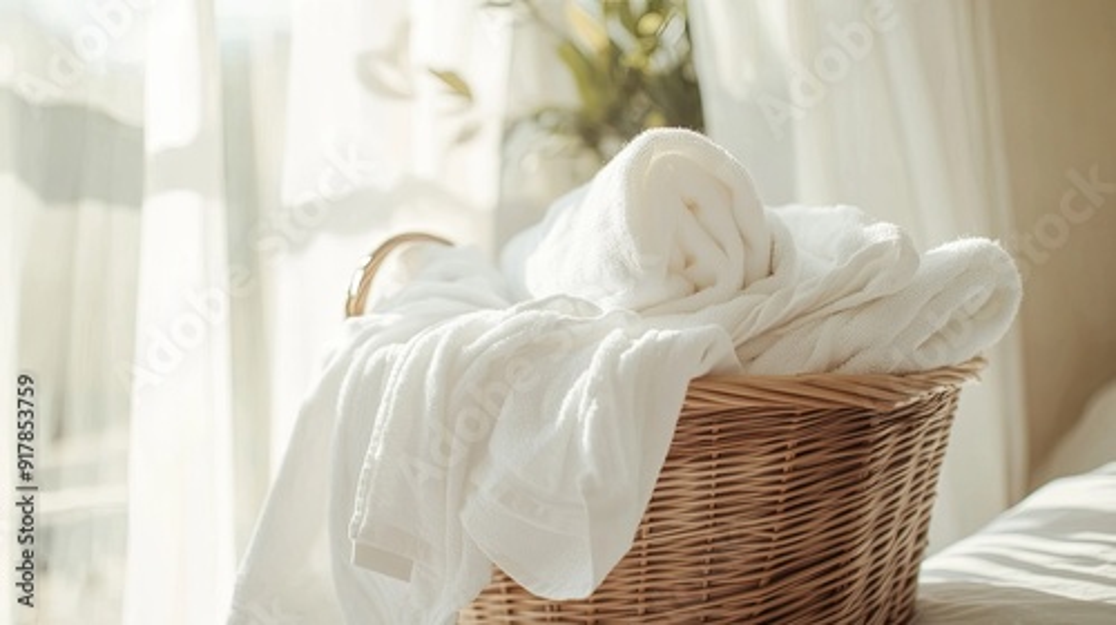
Can you tell how far the basket handle is from the camera? It's 1.83 m away.
